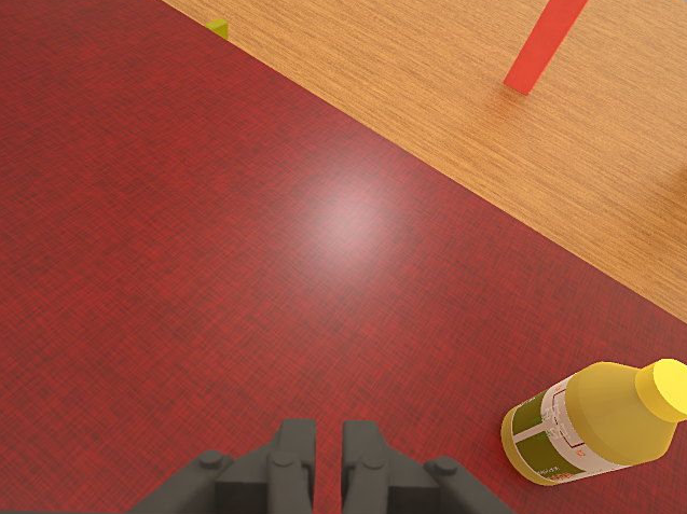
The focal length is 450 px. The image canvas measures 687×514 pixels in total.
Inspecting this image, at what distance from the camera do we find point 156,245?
0.37m

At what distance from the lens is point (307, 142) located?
1.566 feet

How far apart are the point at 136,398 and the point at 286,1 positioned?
8.145ft

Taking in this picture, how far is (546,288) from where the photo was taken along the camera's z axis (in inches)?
17.00

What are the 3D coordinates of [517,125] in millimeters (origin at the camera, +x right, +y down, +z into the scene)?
(813, -617, 2124)

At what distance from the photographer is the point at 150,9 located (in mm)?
555

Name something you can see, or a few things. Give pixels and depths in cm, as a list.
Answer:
- bottle (601, 420): 25.4 cm

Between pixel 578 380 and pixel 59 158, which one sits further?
pixel 59 158

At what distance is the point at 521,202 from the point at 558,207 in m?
0.16

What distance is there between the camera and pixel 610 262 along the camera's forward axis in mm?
1736

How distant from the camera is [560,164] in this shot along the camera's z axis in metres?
2.02

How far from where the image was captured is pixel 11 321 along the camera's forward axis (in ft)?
1.02

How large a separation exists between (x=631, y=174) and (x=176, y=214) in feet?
7.46

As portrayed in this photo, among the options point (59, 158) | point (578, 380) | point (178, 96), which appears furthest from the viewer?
point (178, 96)

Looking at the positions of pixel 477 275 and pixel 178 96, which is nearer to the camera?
pixel 477 275

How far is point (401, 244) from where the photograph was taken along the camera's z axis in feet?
1.40

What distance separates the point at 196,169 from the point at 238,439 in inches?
9.85

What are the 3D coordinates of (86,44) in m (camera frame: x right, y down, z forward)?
(-0.284, -0.235, 0.493)
